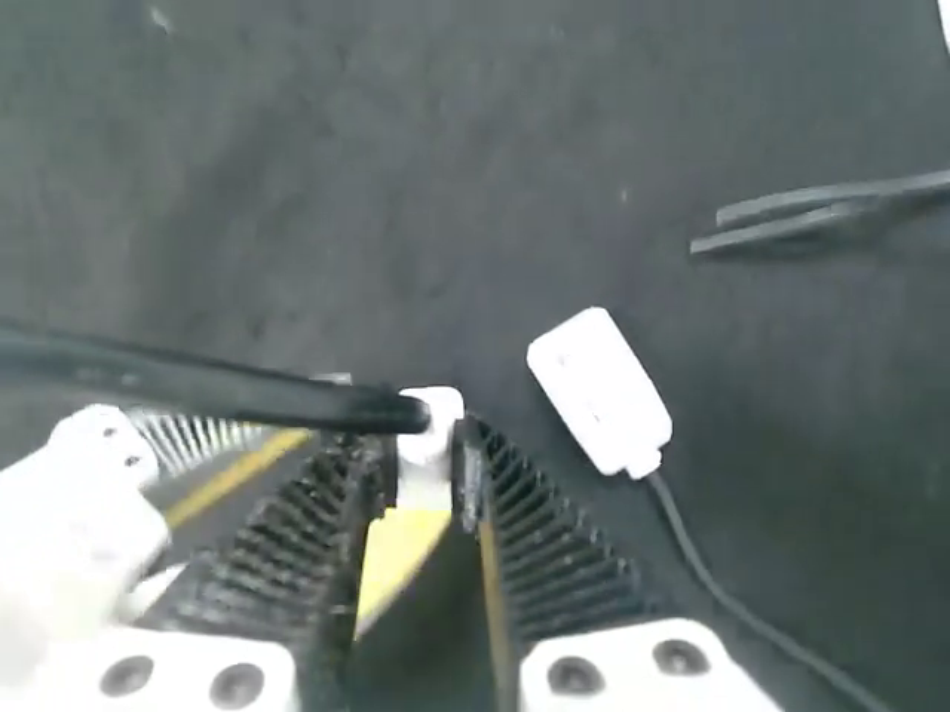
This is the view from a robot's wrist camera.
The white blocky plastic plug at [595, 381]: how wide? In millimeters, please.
I'd estimate 31 mm.

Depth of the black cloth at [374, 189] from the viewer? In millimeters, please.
247 mm or so.

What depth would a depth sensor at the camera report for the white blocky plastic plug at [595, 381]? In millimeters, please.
Somewhere near 218 mm.

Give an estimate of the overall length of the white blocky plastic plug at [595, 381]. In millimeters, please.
It's about 58 mm long.

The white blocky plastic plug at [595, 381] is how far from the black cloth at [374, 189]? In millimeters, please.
106 mm

